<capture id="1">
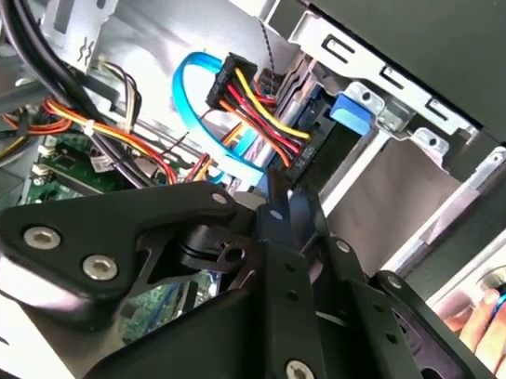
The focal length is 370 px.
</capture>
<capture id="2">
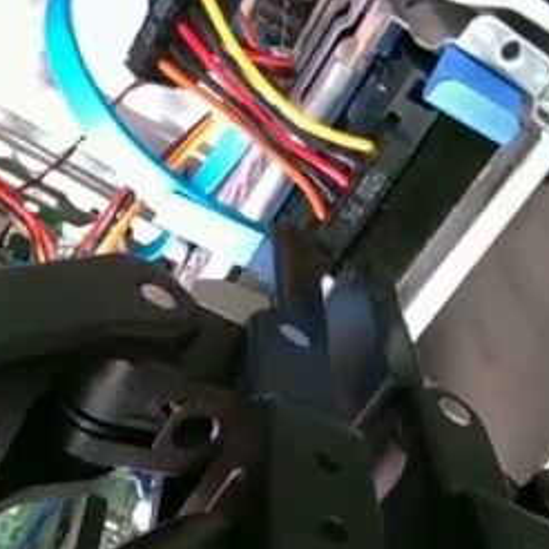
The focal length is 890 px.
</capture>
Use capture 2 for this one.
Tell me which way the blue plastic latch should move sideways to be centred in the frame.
Left
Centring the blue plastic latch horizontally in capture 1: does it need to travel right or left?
Left
